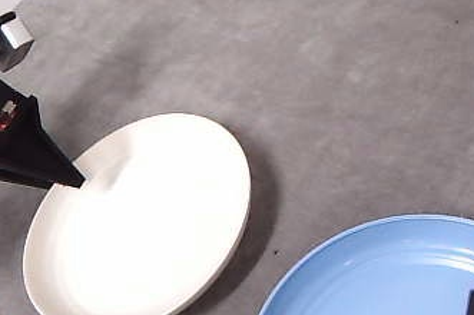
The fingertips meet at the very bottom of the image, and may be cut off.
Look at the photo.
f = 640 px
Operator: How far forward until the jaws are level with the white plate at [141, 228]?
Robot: ~13.9 inches
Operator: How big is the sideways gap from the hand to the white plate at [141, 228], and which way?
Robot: 2.8 inches to the left
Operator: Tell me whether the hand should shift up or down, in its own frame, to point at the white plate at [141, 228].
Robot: down
